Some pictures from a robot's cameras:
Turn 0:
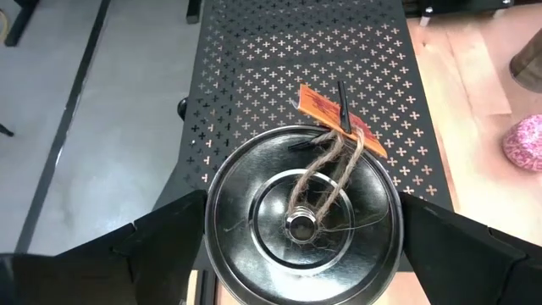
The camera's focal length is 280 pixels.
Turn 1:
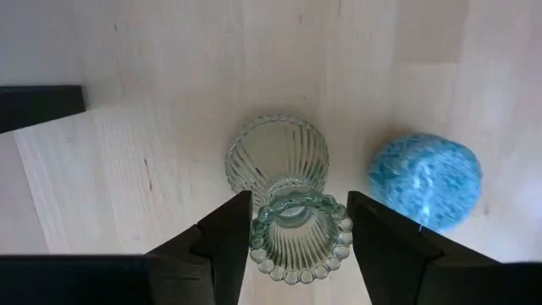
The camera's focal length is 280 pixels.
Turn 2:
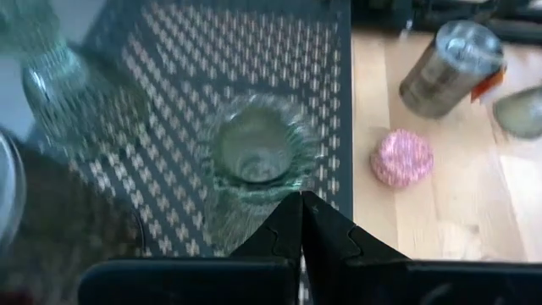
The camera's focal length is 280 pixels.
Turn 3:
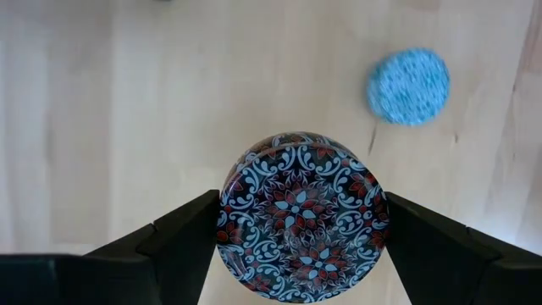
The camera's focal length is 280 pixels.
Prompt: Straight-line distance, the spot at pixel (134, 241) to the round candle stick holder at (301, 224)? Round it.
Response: About 5 centimetres

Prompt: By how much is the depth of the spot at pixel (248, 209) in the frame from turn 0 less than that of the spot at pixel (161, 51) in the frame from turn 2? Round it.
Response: 11 centimetres

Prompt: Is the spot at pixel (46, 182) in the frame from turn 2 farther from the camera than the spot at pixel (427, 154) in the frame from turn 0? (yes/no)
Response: No

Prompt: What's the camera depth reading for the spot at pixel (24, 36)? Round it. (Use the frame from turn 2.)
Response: About 12 centimetres

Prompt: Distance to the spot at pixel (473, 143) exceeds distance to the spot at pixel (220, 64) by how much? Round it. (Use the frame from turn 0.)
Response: About 7 centimetres

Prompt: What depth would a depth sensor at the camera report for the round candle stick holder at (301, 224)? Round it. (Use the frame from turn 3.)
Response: About 10 centimetres

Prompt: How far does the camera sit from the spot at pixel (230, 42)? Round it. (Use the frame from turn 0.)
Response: About 29 centimetres

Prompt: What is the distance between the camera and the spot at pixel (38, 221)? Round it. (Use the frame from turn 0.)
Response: About 132 centimetres

